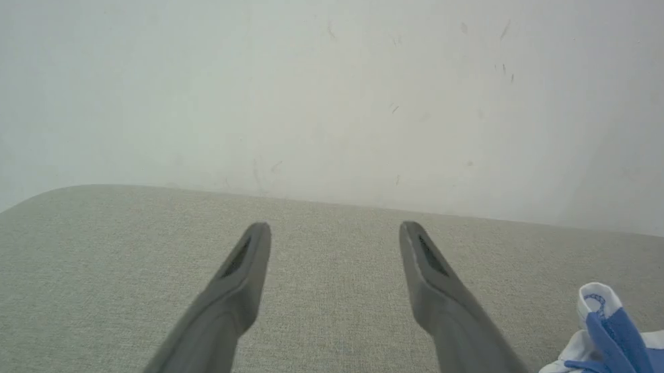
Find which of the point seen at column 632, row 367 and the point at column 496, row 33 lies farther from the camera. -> The point at column 496, row 33
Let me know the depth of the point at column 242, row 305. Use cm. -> 7.9 cm
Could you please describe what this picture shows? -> Two gripper fingers are held over a grey, fabric-like surface in front of a scuffed white wall, with a blue and white cloth-like item at the lower right.
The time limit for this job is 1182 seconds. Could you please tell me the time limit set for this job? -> 1182 seconds
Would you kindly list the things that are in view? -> A grey textured surface, a white wall, two gripper fingers and a blue and white cloth-like item.
